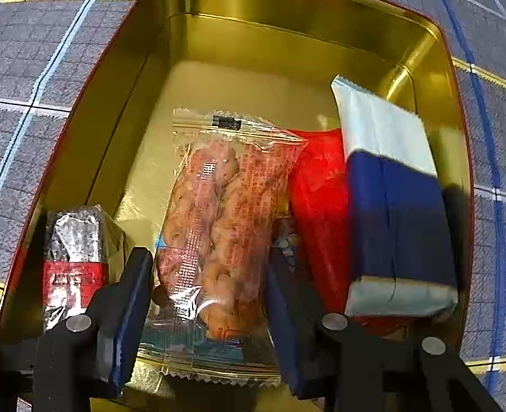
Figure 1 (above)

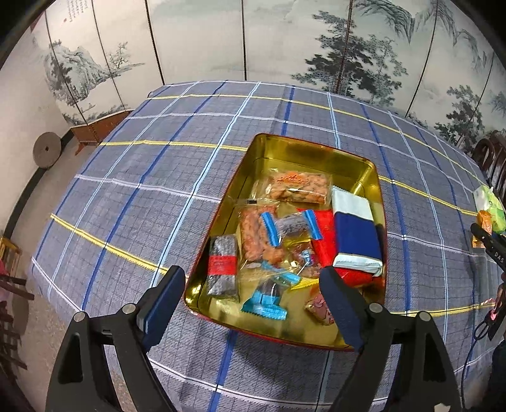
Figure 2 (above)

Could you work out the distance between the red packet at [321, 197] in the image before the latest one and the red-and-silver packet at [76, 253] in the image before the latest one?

4.0 in.

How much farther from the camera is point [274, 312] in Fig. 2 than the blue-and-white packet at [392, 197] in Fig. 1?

1.1 in.

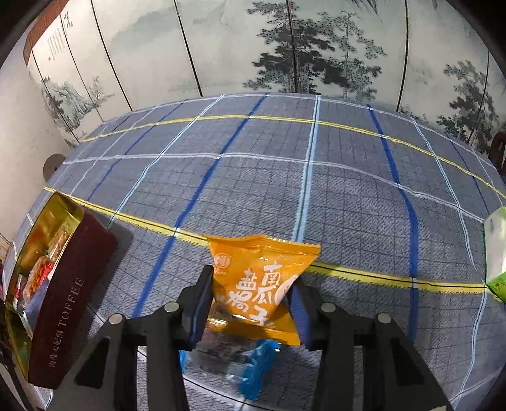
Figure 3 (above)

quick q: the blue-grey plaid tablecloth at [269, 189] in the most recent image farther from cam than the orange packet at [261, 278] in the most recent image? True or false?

True.

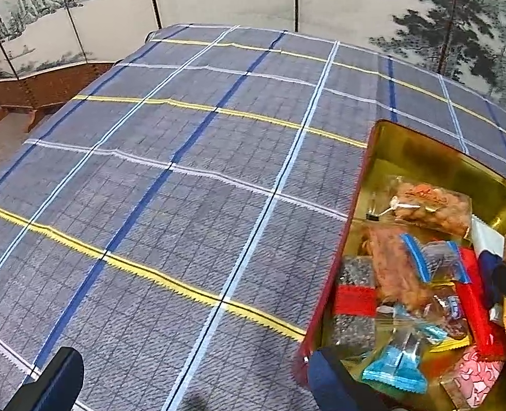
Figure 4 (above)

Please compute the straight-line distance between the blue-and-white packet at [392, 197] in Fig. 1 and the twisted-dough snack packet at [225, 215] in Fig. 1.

2.8 in.

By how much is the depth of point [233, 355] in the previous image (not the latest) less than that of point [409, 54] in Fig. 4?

31.0 in.

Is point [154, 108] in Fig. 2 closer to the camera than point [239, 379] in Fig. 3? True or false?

False.

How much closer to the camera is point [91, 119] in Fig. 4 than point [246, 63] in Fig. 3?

10.7 in.

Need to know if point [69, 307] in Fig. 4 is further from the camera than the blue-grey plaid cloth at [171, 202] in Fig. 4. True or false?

False.

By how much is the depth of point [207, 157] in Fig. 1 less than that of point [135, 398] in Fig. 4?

1.3 in.

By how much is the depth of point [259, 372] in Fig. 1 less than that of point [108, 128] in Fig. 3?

12.6 in.

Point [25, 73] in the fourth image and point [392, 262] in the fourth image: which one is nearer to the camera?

Point [392, 262] in the fourth image.

